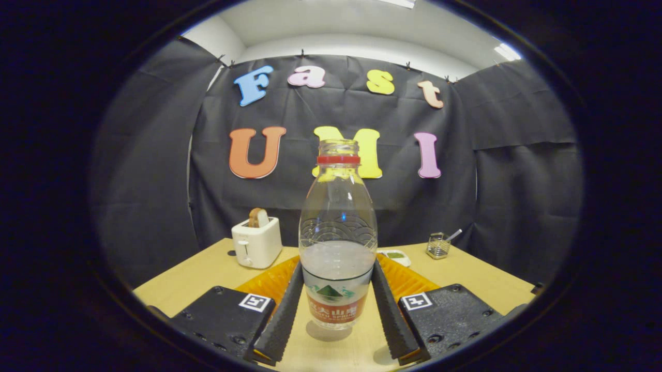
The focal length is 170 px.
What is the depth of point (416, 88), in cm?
88.0
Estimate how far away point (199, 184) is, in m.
0.702
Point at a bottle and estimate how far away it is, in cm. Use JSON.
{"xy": [339, 220], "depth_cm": 10.1}
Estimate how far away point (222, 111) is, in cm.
71.6
